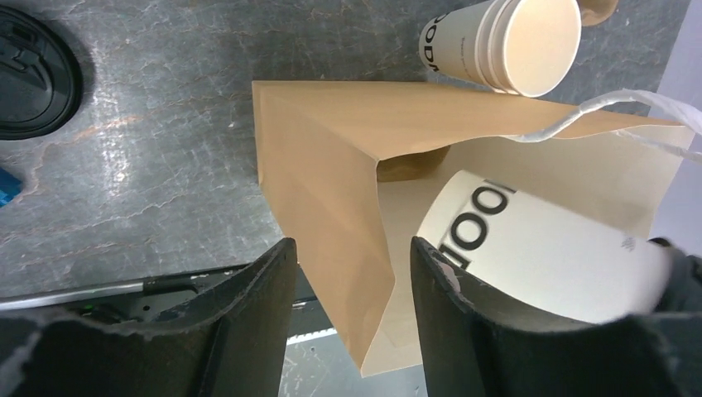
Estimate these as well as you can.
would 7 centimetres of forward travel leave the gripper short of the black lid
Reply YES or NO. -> YES
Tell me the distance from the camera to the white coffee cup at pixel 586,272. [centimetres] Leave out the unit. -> 15.6
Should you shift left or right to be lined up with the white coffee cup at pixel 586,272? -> right
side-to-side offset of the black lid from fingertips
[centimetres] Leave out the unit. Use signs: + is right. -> -22.9
